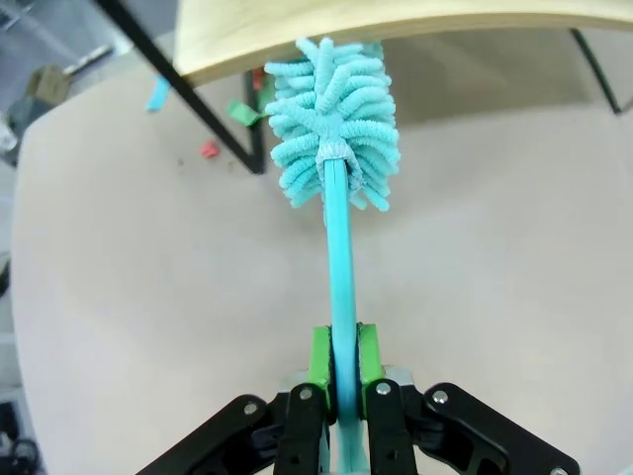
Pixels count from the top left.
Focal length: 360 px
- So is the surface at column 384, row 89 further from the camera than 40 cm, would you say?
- No
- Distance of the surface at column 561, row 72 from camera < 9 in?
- No
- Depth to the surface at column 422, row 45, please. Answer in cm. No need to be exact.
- Looks like 33 cm.
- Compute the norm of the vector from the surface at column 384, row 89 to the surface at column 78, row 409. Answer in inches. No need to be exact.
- They're about 18 in apart.
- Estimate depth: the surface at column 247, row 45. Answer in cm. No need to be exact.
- Close to 17 cm.
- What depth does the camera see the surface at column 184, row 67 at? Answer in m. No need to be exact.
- Looks like 0.17 m.
